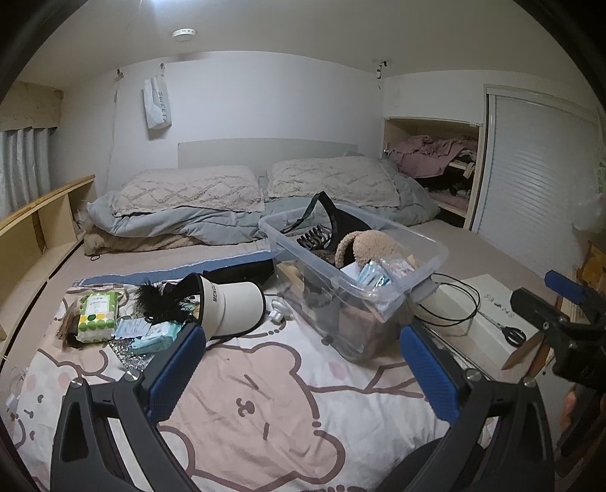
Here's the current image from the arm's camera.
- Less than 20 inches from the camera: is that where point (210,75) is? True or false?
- false
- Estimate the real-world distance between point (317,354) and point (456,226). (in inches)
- 46.6 inches
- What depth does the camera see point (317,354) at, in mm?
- 430 millimeters
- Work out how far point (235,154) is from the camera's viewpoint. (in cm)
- 120.5 centimeters
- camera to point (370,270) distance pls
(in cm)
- 40.8 centimeters
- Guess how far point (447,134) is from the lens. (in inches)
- 45.1 inches
